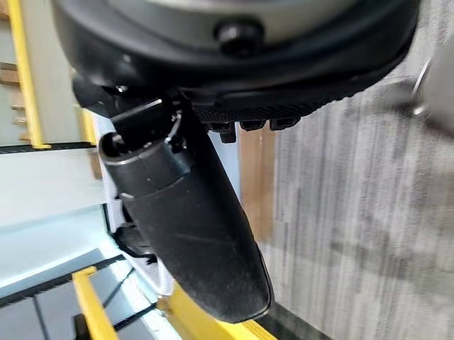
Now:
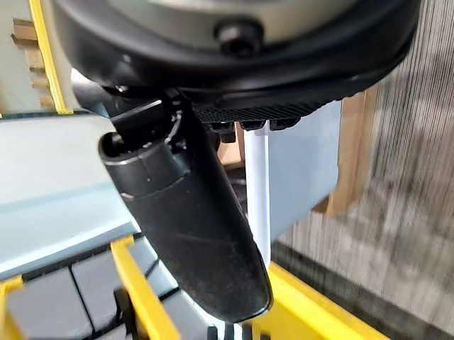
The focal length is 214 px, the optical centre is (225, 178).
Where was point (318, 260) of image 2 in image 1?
hidden
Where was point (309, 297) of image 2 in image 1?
hidden
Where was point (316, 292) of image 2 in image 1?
hidden
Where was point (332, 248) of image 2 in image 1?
hidden
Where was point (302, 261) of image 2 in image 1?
hidden
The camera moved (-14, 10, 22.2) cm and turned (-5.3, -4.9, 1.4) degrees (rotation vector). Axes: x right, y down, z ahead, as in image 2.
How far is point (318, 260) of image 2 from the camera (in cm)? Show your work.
In image 1: hidden, so can't triangulate
Depth by eye ≈ 75.1 cm
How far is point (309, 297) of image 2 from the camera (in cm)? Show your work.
In image 1: hidden, so can't triangulate
Depth by eye ≈ 60.7 cm
